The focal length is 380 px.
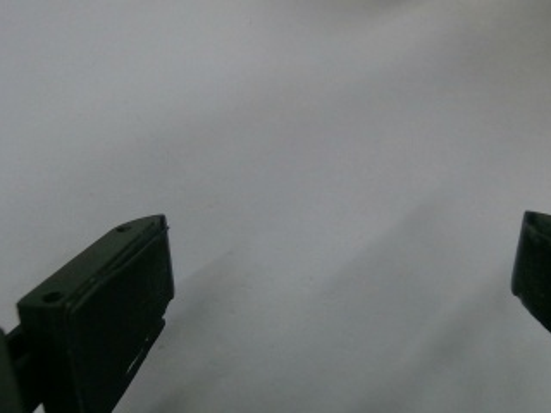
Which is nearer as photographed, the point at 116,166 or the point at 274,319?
the point at 274,319

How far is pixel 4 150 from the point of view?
5.56 inches

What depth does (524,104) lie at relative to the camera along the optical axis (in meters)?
0.152

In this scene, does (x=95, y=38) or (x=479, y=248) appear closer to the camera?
(x=479, y=248)

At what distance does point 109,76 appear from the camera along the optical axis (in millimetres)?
158

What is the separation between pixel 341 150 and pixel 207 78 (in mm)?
65

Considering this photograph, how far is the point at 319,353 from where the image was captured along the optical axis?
0.352 feet

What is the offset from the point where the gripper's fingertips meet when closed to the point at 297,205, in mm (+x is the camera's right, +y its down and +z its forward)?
(-11, -8, 17)

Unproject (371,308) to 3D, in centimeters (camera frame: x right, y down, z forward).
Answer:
(2.9, 3.1, 11.3)

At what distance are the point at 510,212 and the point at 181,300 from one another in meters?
0.116

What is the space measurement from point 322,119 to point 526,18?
0.128 meters

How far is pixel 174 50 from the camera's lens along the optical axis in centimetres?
16.5

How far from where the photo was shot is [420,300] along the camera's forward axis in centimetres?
11.4

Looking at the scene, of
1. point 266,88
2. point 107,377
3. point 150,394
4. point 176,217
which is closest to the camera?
point 107,377

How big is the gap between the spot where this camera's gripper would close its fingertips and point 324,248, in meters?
0.012

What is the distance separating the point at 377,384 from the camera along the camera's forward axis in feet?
0.338

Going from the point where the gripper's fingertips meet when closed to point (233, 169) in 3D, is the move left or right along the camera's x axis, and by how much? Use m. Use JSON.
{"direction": "left", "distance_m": 0.033}

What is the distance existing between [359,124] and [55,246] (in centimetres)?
11.5

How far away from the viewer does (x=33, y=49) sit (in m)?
0.165

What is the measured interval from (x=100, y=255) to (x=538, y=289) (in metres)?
0.092

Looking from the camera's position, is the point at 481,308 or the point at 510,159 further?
the point at 510,159

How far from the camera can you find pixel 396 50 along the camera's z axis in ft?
0.547

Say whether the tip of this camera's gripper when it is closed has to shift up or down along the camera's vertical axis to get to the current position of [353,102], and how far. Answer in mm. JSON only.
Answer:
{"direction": "up", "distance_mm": 50}

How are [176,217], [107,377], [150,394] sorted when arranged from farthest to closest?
[176,217] > [150,394] > [107,377]

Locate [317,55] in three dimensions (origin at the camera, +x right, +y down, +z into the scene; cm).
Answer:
(1.9, -6.7, 16.5)

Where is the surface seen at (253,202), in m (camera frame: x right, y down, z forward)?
(-0.007, -0.001, 0.131)

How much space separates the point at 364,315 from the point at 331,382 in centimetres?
2.1
